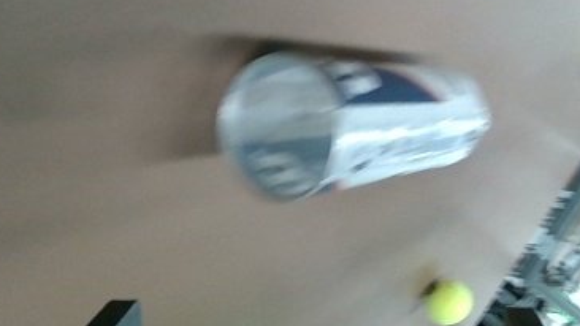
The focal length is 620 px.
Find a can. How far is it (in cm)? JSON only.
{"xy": [349, 124], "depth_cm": 30.1}
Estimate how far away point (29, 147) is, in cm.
24.7
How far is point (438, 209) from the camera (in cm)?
74.2
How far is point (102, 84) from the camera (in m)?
0.258
